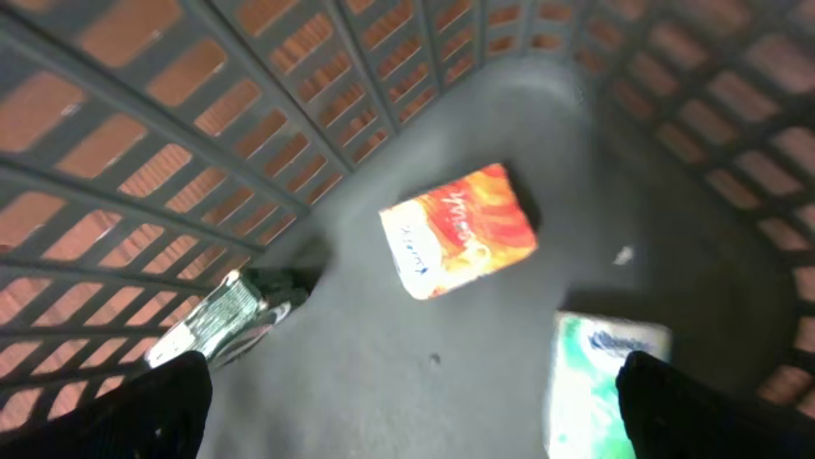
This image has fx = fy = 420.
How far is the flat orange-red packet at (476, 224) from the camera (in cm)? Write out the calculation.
True span ≈ 7.5 cm
Edge pixels: (395, 260), (521, 206)
Span in the image = sqrt((521 - 395)^2 + (260 - 206)^2) = 137 px
Depth = focal length * true span / span in the image = 420 * 7.5 / 137 = 23.0 cm
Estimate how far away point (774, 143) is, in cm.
18.2
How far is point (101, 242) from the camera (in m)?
0.16
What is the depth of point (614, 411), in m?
0.20
